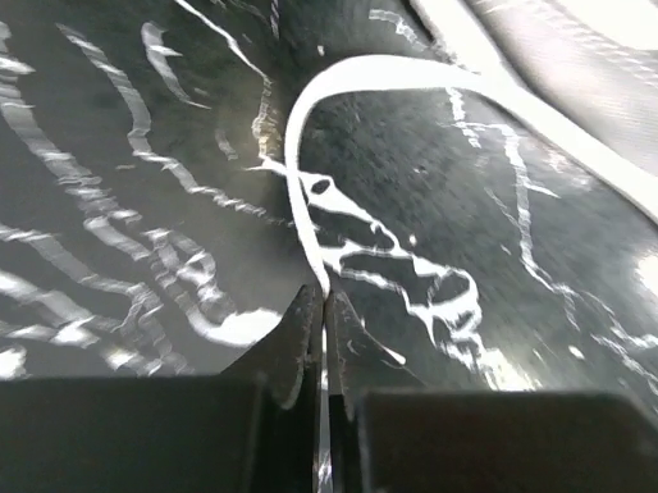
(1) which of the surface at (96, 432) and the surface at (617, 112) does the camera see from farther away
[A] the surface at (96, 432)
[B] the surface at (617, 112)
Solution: B
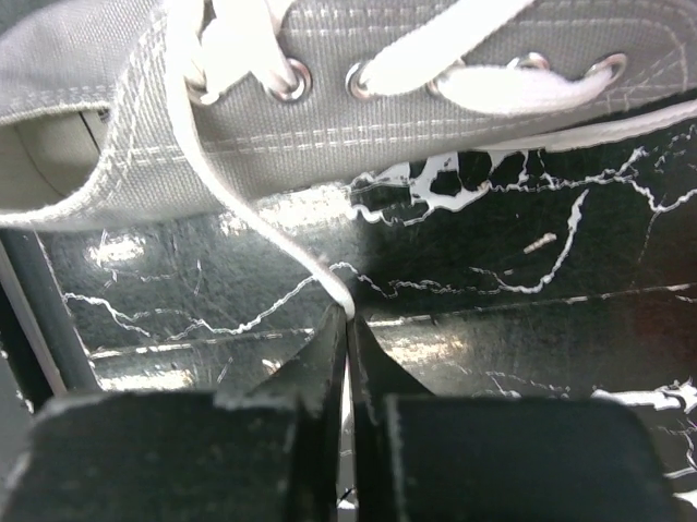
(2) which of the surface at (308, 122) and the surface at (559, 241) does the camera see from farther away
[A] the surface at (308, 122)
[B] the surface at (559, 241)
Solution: B
